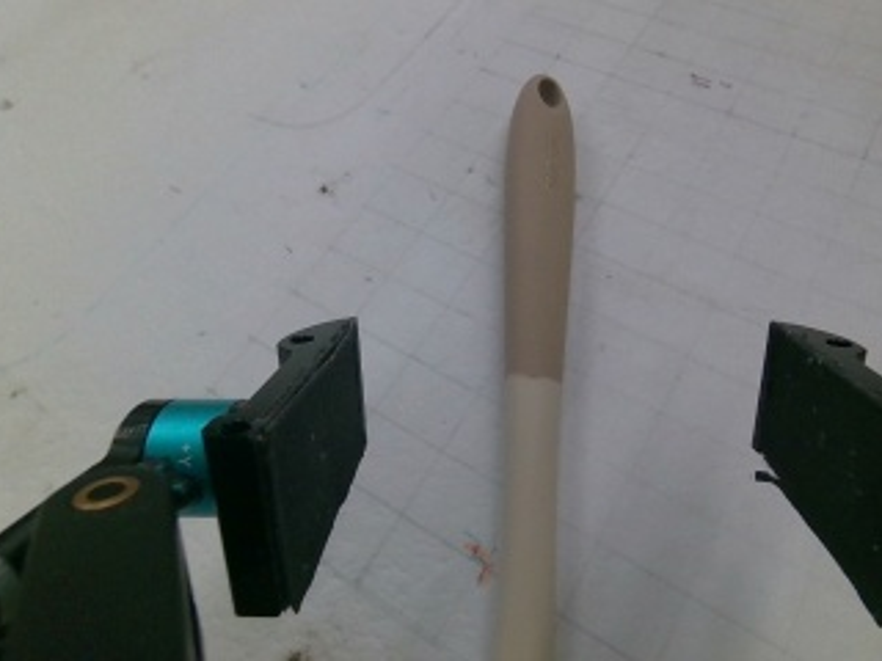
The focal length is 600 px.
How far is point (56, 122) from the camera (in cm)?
24.0
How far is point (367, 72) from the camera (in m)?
0.242
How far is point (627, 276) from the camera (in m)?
0.188
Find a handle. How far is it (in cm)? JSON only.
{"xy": [538, 249], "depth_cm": 18.4}
